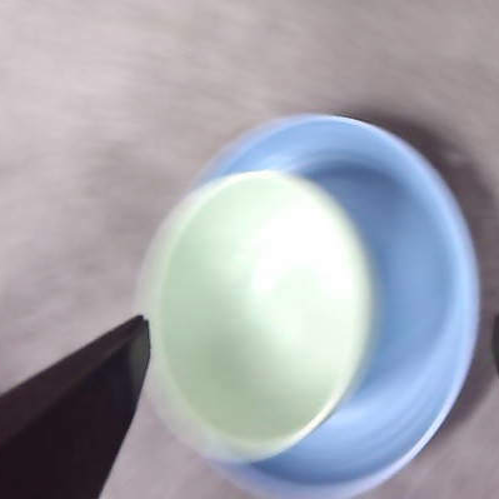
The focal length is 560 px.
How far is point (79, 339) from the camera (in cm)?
42.4
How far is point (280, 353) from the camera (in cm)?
31.3
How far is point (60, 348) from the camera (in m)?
0.433
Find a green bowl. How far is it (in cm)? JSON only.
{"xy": [254, 292], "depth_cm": 32.8}
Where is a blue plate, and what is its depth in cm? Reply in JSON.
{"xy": [404, 211], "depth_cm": 28.3}
